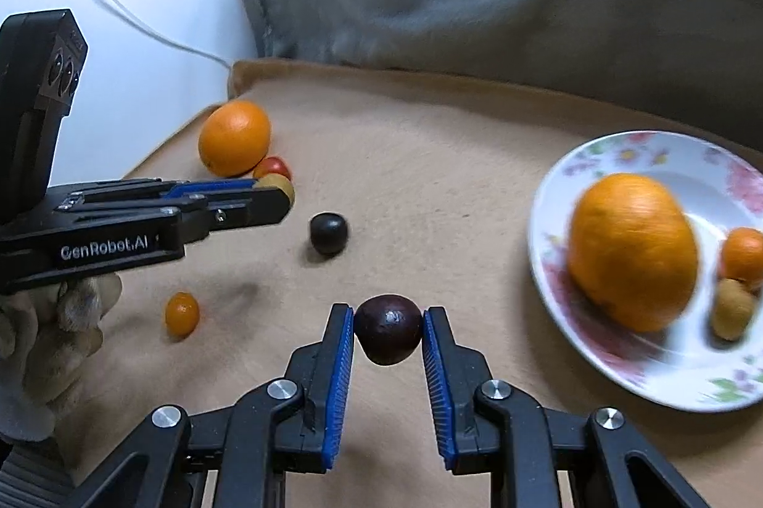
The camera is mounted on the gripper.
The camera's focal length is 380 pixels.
Prompt: For an arm entering from the right edge of the camera's view, which of the large orange at x=632, y=251 or the dark plum is first in line?
Response: the large orange

Prompt: To switch this shot from landscape to portrait, suppose you rotate it a quarter turn to the left, counterclockwise. Would the dark plum then sit below or above the large orange at x=632, y=251?
Response: below

Prompt: If you cropped rows off the top of the photo one at a time, which of the dark plum or the large orange at x=632, y=251 would disappear first?
Response: the large orange

